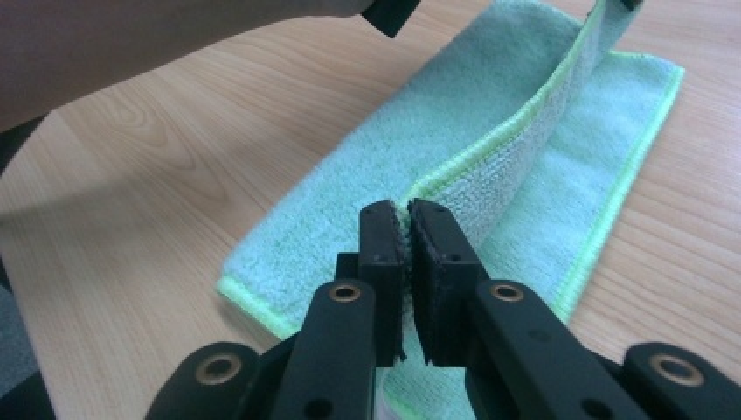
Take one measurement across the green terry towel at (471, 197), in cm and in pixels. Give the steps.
Real span ≈ 13.1 cm
Edges: (383, 106), (575, 305)
Span in the image = √((575 − 383)² + (305 − 106)²) = 277 px
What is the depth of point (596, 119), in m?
0.196
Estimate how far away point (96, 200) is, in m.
0.214
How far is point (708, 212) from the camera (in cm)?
15.5
